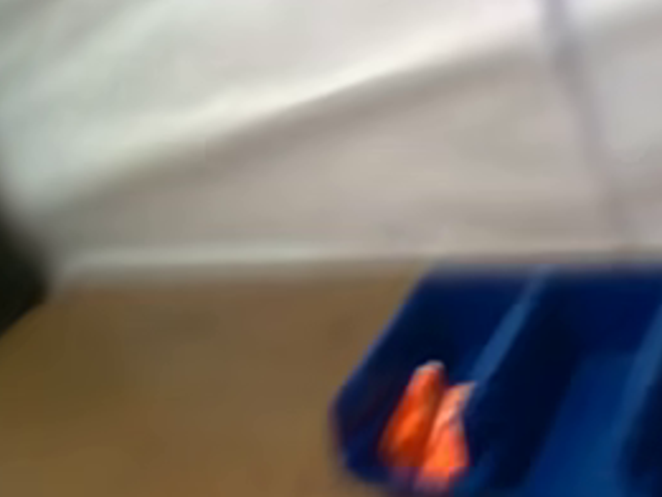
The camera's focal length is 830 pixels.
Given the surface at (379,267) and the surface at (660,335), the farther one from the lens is the surface at (379,267).
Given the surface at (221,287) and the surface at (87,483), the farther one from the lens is the surface at (221,287).
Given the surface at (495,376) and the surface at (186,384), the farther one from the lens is the surface at (186,384).
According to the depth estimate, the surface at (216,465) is 668 mm from the camera.
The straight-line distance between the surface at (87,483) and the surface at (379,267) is 325 mm.
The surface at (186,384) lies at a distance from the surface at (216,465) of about 144 mm.
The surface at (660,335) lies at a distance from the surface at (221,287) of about 575 mm.
